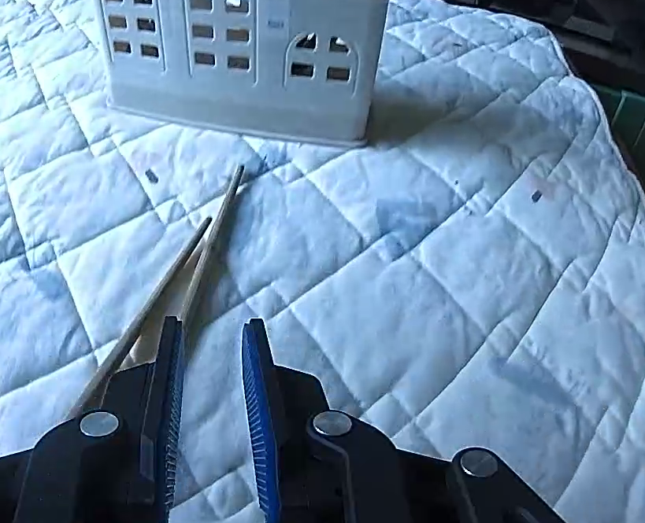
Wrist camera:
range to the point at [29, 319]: 0.204 m
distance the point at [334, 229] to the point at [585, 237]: 0.174 m
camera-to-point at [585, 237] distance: 0.292 m
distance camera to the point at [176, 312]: 0.219 m
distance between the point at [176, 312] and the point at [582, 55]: 0.649 m
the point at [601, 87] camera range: 0.606 m
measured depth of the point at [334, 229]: 0.271 m
